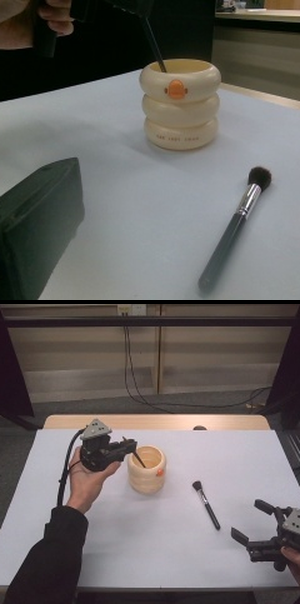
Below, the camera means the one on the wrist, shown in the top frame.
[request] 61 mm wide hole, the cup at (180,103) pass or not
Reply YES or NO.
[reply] NO
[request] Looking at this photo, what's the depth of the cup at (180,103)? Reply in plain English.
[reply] Its depth is about 317 mm.
